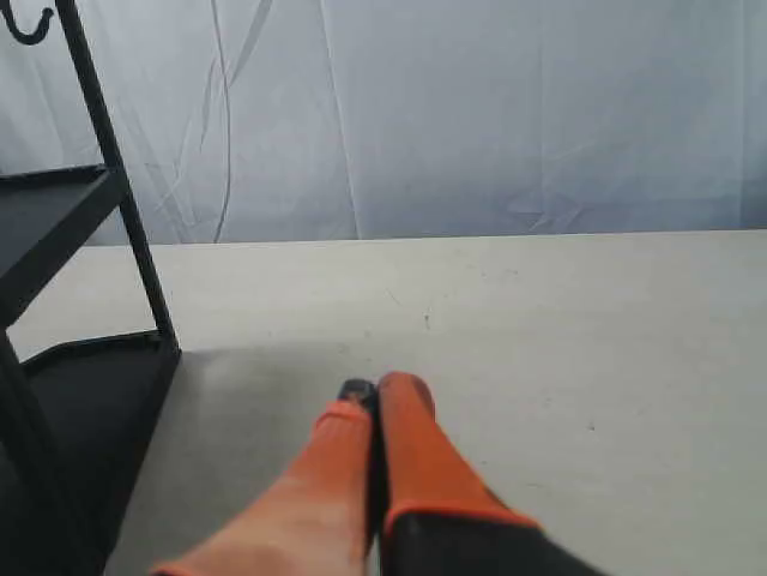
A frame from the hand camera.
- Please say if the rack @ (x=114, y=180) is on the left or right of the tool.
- The rack @ (x=114, y=180) lies to the gripper's left.
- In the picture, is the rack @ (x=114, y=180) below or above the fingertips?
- In the picture, the rack @ (x=114, y=180) is above the fingertips.
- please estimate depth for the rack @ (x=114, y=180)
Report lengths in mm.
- The rack @ (x=114, y=180) is at a depth of 432 mm.
